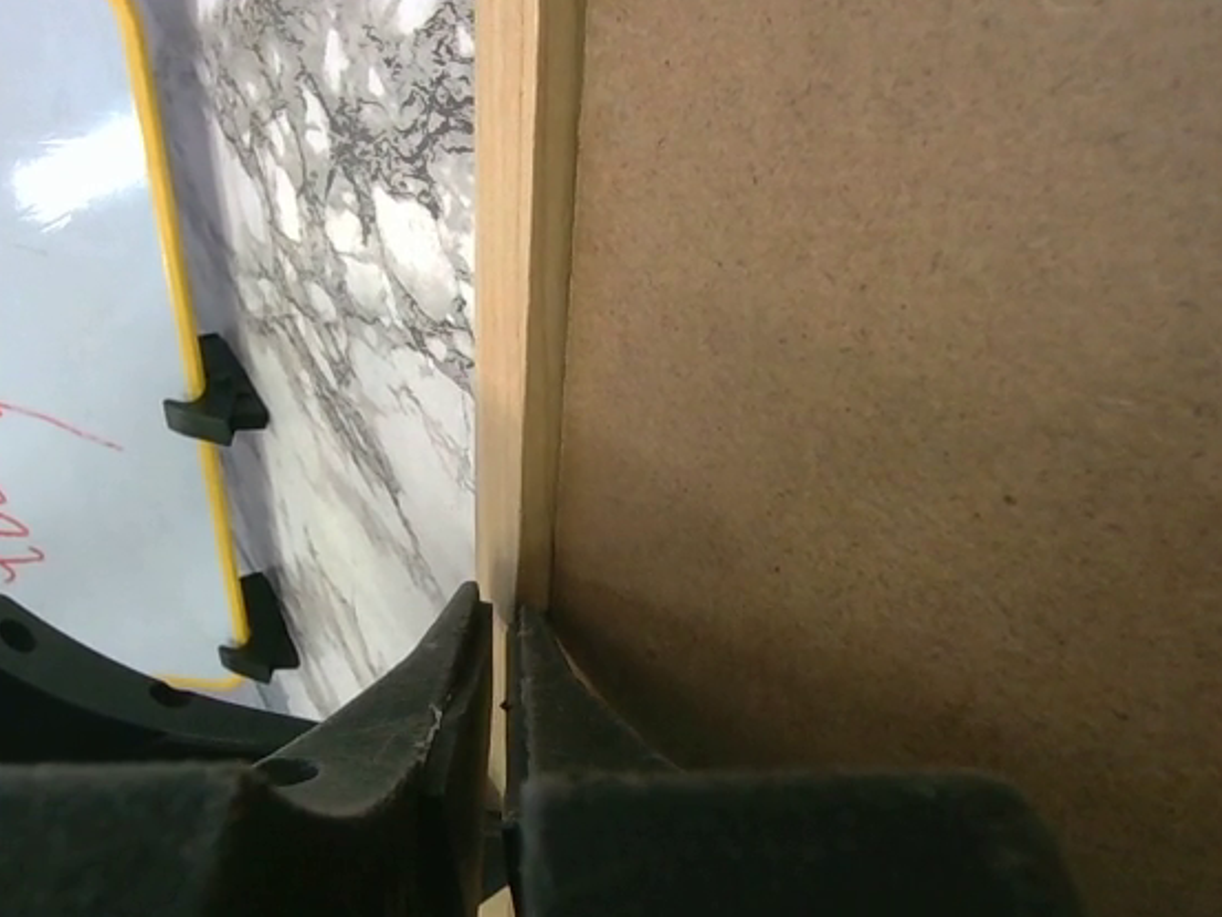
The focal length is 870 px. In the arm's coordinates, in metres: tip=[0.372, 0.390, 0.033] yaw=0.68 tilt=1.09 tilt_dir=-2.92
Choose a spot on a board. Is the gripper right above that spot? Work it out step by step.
Board: pixel (14, 330)
Going straight down, the gripper lands at: (561, 602)
Offset right in the picture ≈ -0.295 m
Offset up in the picture ≈ -0.002 m
Picture right, in the arm's axes = (cos(yaw), sin(yaw)) = (cos(0.68), sin(0.68)) = (0.778, 0.629)
Picture up, in the arm's axes = (-sin(yaw), cos(yaw)) = (-0.629, 0.778)
Move = offset right * picture right + offset up * picture up = -0.295 * (0.778, 0.629) + (-0.002) * (-0.629, 0.778) = (-0.228, -0.187) m
Target = tip + move = (0.372, 0.390) + (-0.228, -0.187) = (0.144, 0.203) m
Distance to move = sqrt((-0.228)^2 + (-0.187)^2) = 0.295 m
Lined up (within 0.02 m)? 0.295 >= 0.02, so no
